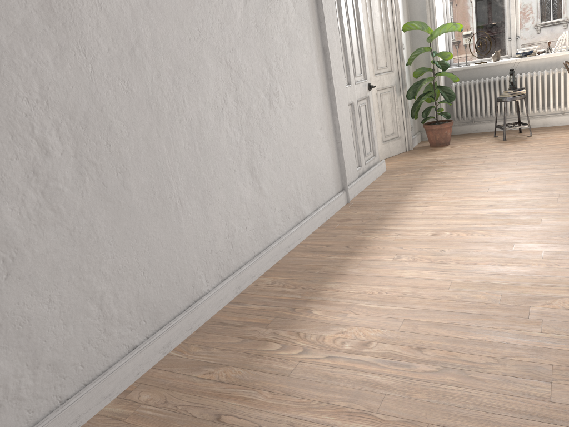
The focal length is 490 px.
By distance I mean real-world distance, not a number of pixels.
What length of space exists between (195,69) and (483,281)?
2063 mm

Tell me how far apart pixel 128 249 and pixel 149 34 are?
112cm

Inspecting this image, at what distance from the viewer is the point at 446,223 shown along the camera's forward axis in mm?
3800

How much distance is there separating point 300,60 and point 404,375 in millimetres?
2755

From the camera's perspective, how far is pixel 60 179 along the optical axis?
6.94 feet

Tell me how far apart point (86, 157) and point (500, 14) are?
638 cm

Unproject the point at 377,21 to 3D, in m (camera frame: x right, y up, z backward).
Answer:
(1.14, 2.41, -6.06)

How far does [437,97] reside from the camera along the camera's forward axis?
22.1 ft

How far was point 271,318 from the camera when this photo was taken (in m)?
2.82

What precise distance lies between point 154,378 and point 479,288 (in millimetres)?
1792

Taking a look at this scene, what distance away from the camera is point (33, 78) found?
2.01 m

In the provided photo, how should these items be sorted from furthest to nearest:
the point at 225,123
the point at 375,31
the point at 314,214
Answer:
the point at 375,31 > the point at 314,214 > the point at 225,123

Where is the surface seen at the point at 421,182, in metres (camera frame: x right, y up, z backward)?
(1.40, 0.36, -5.04)

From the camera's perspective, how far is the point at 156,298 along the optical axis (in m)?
2.61

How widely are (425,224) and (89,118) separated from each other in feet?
8.54

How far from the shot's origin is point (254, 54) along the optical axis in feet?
11.2

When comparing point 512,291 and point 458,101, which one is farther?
point 458,101

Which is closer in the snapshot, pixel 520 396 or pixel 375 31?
pixel 520 396

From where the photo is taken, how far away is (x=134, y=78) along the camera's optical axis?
2.48m

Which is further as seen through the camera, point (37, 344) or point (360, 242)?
point (360, 242)

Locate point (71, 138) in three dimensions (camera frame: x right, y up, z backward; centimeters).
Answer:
(-93, 35, -217)

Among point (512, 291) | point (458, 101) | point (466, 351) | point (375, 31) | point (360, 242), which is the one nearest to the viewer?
point (466, 351)

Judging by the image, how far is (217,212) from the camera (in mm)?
3062
